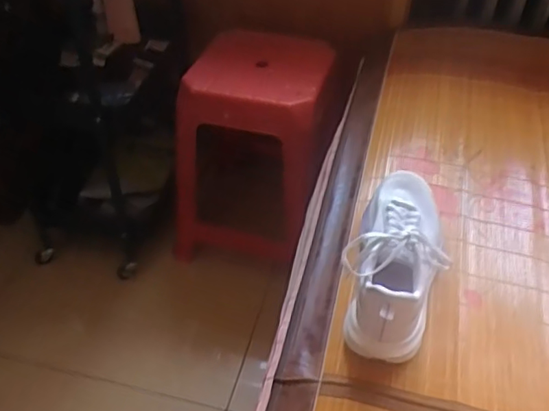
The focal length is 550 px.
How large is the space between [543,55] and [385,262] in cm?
79.5

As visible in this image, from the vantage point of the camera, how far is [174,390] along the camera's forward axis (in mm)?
1373

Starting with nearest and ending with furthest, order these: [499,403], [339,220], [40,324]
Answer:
1. [499,403]
2. [339,220]
3. [40,324]

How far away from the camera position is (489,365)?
60.7 cm

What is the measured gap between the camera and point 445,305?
0.66m

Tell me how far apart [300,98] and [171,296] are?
2.113ft

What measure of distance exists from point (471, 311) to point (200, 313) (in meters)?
0.93

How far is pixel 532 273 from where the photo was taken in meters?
0.72

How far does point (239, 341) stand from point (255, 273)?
186mm

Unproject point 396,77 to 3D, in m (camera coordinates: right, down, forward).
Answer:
(0.239, -0.250, 1.072)

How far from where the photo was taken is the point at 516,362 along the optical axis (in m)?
0.61

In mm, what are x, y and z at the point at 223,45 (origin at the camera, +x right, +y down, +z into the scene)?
(-115, -360, 1236)

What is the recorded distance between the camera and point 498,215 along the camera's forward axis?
2.574 ft

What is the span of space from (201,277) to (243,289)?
0.12 m

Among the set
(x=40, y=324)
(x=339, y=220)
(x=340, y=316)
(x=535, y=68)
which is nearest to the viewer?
(x=340, y=316)

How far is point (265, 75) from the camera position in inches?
45.42

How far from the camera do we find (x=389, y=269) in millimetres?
604

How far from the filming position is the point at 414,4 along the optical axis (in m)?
1.41

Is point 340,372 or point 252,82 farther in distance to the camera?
point 252,82

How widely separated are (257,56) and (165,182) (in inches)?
16.42

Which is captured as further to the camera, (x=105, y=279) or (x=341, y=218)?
(x=105, y=279)

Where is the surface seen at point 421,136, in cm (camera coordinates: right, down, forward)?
(24.3, -11.4, 91.0)
